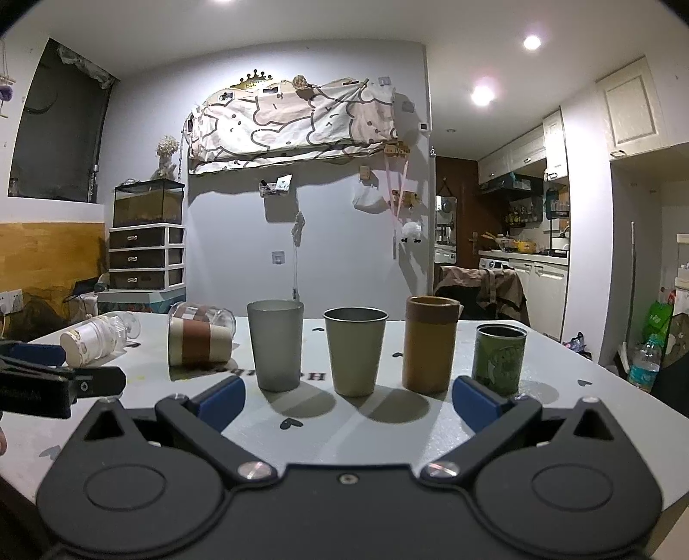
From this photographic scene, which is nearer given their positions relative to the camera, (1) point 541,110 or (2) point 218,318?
(2) point 218,318

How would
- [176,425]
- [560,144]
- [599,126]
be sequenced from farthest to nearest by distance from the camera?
[560,144], [599,126], [176,425]

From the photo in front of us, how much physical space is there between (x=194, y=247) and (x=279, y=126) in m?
0.671

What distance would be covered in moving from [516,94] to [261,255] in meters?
1.842

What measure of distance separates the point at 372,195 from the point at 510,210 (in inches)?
104.72

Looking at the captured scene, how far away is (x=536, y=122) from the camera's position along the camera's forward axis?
1890 mm

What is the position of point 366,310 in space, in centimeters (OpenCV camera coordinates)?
(2.0, 1.5, 43.3)

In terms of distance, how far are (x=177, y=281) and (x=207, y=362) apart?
1019mm

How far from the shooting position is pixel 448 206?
3.356 metres

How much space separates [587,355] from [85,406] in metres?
2.078

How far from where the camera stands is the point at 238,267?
1.366 meters

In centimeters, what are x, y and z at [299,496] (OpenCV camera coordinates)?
(-0.9, 3.6, 5.0)

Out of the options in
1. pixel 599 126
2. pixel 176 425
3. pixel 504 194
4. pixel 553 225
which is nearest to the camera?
pixel 176 425

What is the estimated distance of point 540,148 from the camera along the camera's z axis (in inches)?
77.12

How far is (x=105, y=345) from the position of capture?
1.414 ft

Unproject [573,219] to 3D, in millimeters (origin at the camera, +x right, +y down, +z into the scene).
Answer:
(1383, -502, 1608)

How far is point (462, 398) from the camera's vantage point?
0.119 metres

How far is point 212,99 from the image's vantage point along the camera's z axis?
1.217 metres

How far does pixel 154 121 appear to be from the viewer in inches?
48.55

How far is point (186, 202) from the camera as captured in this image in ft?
4.304

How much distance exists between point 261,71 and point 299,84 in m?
0.244

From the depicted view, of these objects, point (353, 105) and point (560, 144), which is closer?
point (353, 105)

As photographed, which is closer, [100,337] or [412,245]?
[100,337]
